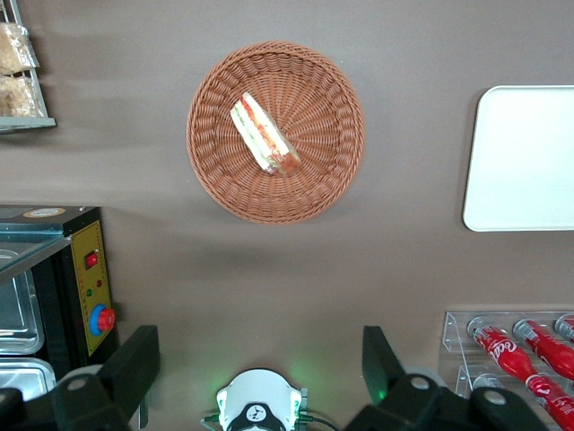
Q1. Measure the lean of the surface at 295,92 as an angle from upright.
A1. About 88 degrees.

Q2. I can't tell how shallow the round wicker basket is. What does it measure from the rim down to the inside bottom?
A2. About 0.044m.

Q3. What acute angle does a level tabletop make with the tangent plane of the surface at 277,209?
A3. About 41 degrees.

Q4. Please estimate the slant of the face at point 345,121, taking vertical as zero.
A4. About 42 degrees.

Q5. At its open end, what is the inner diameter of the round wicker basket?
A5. About 0.262m.

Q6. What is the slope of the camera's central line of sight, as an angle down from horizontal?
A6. About 74 degrees.

